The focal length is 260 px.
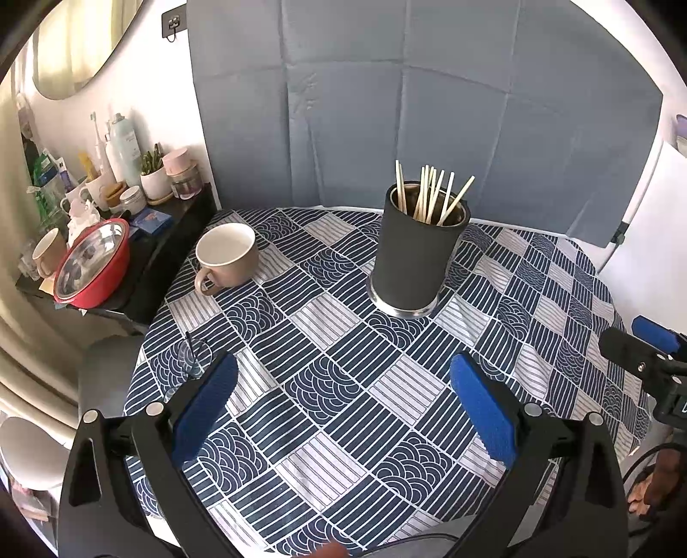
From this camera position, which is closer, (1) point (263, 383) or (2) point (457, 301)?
(1) point (263, 383)

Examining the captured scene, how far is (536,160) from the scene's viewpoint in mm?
413

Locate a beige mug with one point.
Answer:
(227, 257)

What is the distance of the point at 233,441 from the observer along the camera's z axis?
0.816ft

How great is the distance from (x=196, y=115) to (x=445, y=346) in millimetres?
607

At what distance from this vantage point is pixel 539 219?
52.9cm

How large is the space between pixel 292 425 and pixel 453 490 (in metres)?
0.209

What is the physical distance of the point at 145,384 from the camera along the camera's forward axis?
10.84 inches

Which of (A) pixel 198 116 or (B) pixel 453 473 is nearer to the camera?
(B) pixel 453 473

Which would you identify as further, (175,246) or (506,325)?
(175,246)

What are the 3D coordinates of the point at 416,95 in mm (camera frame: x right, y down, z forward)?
(127, -320, 362)

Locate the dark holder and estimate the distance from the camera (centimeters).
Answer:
[411, 253], 30.1 centimeters

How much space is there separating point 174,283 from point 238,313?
149mm

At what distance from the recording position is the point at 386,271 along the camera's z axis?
0.350 metres

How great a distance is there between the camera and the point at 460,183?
0.487 m

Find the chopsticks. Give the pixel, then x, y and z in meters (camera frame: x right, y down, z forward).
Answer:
[430, 193], at (0.118, -0.118, 0.330)

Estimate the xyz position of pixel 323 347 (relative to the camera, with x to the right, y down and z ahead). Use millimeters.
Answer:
(-27, 89, 344)

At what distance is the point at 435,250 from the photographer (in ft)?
0.953

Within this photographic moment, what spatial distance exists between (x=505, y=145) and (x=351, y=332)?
0.467m

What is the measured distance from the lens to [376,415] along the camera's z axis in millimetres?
283

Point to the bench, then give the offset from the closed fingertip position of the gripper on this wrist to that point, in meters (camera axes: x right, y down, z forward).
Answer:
(558, 301), offset (0.442, 0.008, 0.275)
